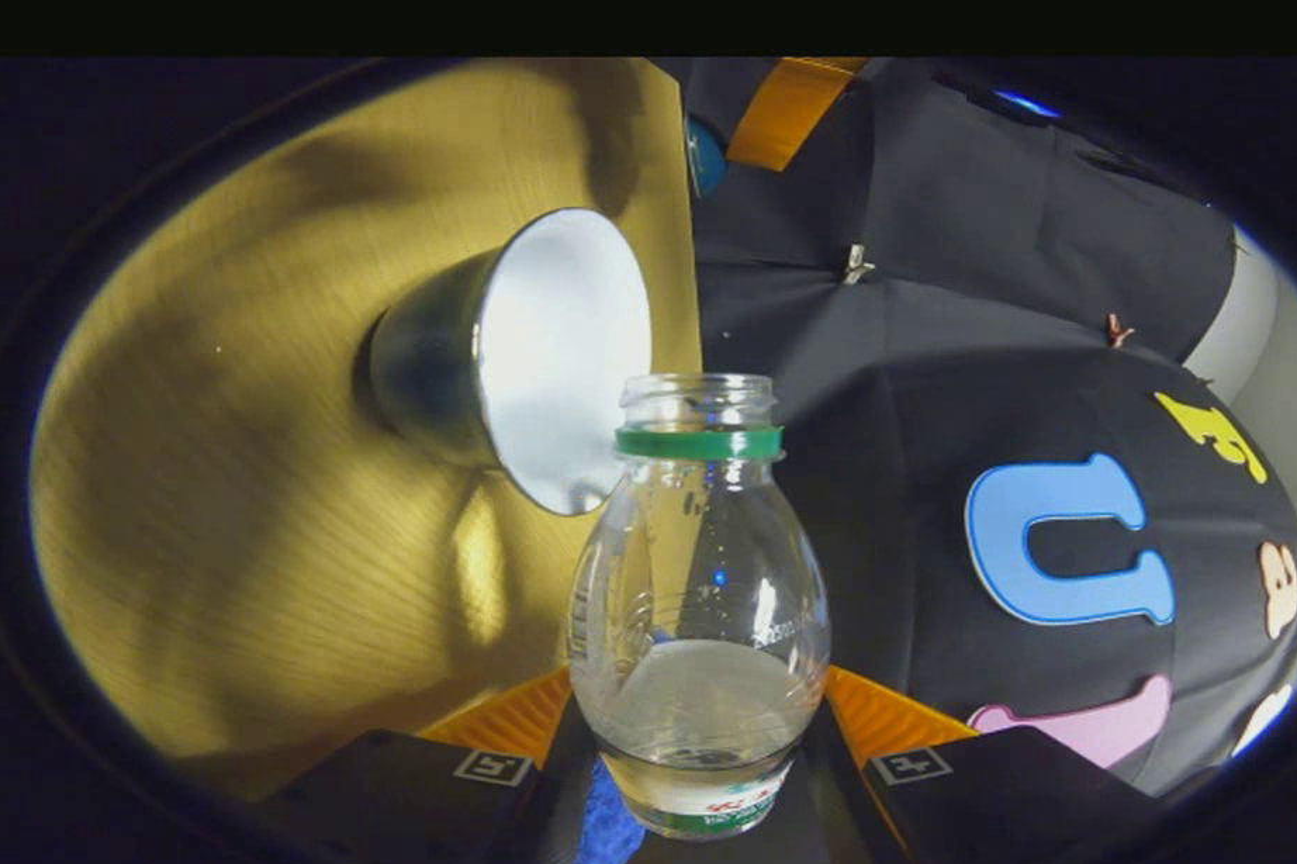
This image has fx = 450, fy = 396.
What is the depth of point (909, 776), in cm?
6.4
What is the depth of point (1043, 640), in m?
0.385
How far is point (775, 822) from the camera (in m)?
0.337
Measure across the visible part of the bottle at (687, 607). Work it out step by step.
Physical size ~ 5.8 cm
Edges: (571, 607), (826, 607)
Size in the image = 826 - 571 = 255 px
